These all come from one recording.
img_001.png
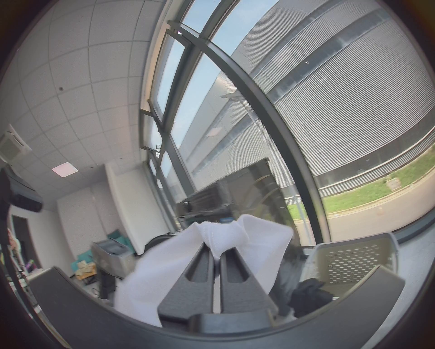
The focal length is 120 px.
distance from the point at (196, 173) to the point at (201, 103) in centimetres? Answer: 91.0 cm.
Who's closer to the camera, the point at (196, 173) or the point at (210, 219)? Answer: The point at (210, 219).
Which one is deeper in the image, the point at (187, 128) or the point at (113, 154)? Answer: The point at (113, 154).
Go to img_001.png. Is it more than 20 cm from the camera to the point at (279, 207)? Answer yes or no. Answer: Yes.
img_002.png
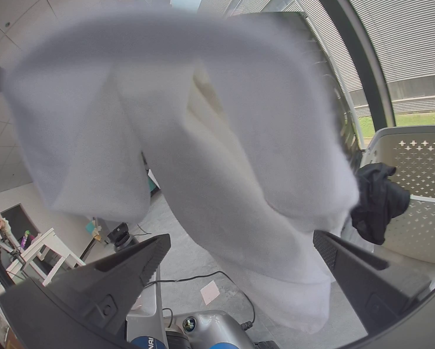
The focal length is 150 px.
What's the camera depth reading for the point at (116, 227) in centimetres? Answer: 41.9 cm.
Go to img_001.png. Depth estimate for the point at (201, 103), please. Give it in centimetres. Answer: 113.2 cm.
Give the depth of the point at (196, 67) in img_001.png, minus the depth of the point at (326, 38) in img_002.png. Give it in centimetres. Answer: 63.0 cm.
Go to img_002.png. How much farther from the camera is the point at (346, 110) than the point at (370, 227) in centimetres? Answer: 18.6 cm.
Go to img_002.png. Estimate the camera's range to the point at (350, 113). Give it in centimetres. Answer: 47.3 cm.
